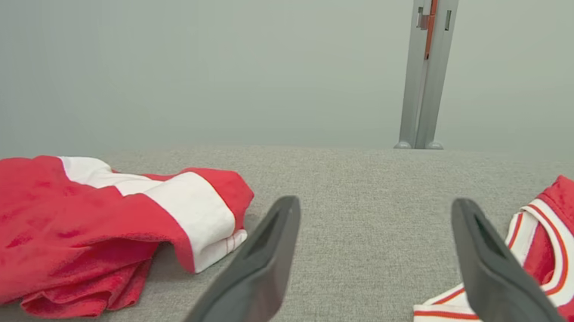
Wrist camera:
Measured from the camera, the point at (101, 225) is 0.247 m away.
Comparing the point at (156, 246) and the point at (118, 30), the smaller distance from the camera belongs to the point at (156, 246).
Seen from the camera, the point at (350, 299) lies at a depth of 0.233 m.
Looking through the camera, the point at (143, 234) is about 0.238 m away.
Of the point at (504, 19) and the point at (511, 272), the one sitting further away is the point at (504, 19).
